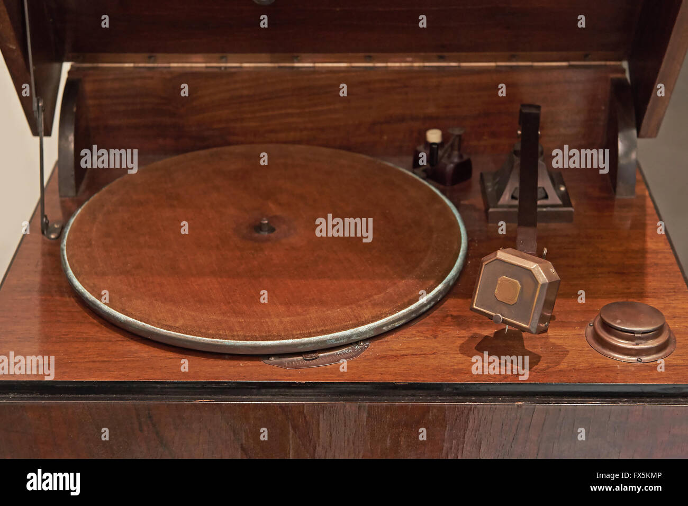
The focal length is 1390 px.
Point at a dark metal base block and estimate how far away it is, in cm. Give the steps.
Position in the image: (513, 208)
Opposite edges: (482, 197), (572, 207)
Apparent size = √((572 − 482)² + (207 − 197)²) = 91 px
Actual size ≈ 7.4 cm
Depth = focal length × actual size ÷ apparent size = 1390 × 7.4 ÷ 91 = 113.0 cm
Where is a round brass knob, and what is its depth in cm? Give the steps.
Position in the image: (631, 332)
Opposite edges: (587, 326), (676, 339)
Apparent size = √((676 − 587)² + (339 − 326)²) = 90 px
Actual size ≈ 6.3 cm
Depth = focal length × actual size ÷ apparent size = 1390 × 6.3 ÷ 90 = 97.3 cm
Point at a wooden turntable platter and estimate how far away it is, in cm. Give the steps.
Position in the image: (256, 265)
Opposite edges: (61, 252), (465, 244)
Apparent size = √((465 − 61)² + (252 − 244)²) = 404 px
Actual size ≈ 30.9 cm
Depth = focal length × actual size ÷ apparent size = 1390 × 30.9 ÷ 404 = 106.3 cm
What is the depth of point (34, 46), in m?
1.113
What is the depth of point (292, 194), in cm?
114.0
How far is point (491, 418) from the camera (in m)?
0.954
